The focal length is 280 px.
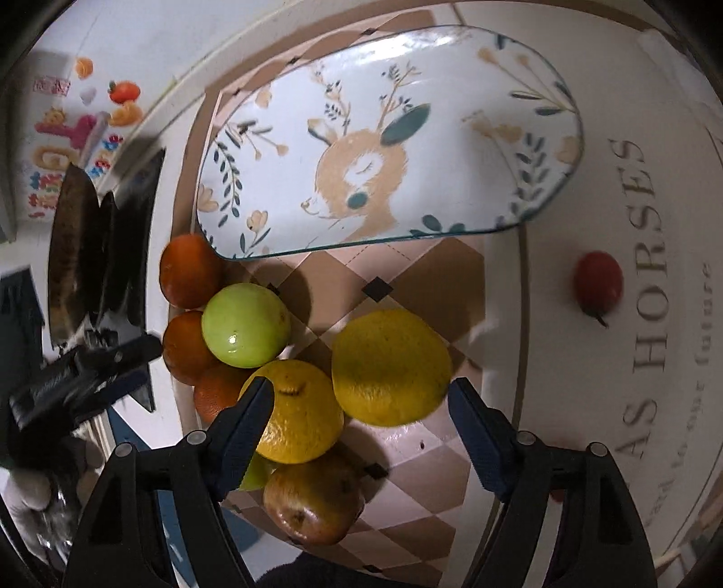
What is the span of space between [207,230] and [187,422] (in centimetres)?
22.0

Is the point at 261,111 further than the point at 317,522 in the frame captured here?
Yes

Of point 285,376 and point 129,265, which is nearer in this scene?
point 285,376

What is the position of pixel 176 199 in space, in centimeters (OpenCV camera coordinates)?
(-22.1, -13.0, 26.4)

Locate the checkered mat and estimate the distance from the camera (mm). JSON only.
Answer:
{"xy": [424, 281], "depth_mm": 149}

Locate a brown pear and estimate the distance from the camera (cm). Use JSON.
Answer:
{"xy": [313, 500], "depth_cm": 12.5}

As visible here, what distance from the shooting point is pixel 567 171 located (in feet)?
0.294

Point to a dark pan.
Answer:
[72,253]

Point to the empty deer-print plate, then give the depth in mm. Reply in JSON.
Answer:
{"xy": [388, 149], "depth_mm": 148}

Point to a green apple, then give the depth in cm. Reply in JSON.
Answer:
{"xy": [246, 332], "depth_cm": 15.0}

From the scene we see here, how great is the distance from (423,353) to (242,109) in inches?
9.46

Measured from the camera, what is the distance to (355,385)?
0.378ft

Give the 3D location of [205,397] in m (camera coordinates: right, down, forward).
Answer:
(-0.104, 0.060, 0.161)

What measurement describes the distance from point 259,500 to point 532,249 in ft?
0.996

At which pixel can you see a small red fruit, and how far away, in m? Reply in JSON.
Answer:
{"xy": [597, 282], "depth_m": 0.093}

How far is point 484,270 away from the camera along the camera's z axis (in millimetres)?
136

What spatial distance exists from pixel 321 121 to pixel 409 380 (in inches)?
7.08

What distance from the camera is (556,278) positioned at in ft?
0.389

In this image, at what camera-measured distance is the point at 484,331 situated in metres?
0.136

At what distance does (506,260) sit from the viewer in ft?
0.427

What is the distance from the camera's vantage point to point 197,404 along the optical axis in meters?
0.164

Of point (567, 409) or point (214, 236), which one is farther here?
point (214, 236)

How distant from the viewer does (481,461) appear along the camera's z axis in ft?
0.227
